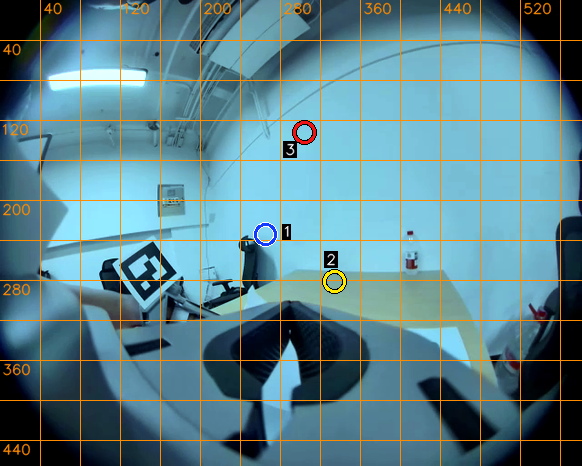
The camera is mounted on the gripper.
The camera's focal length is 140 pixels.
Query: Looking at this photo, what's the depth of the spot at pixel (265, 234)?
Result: Approximately 134.1cm.
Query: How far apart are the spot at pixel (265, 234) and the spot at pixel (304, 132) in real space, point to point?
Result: Approximately 96.7cm.
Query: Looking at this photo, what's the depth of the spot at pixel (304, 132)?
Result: Approximately 91.4cm.
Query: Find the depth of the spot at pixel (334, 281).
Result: Approximately 74.1cm.
